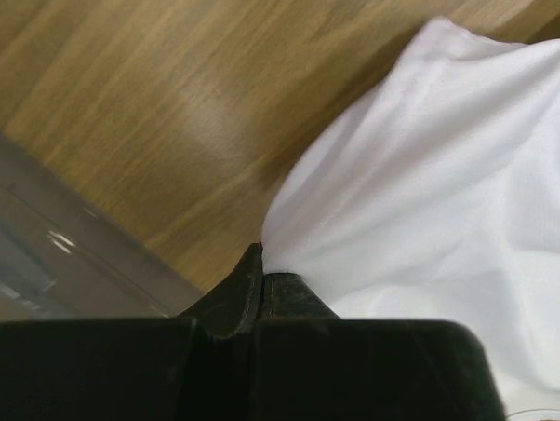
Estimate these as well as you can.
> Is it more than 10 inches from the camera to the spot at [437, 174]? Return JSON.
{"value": false}
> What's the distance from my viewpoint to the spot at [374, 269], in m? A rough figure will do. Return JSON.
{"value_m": 0.17}
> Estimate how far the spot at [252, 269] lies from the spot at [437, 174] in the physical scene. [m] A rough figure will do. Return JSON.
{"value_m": 0.10}
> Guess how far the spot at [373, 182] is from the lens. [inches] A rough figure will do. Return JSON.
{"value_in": 6}
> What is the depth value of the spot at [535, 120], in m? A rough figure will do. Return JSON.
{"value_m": 0.15}
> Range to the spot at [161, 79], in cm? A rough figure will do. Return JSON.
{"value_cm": 16}
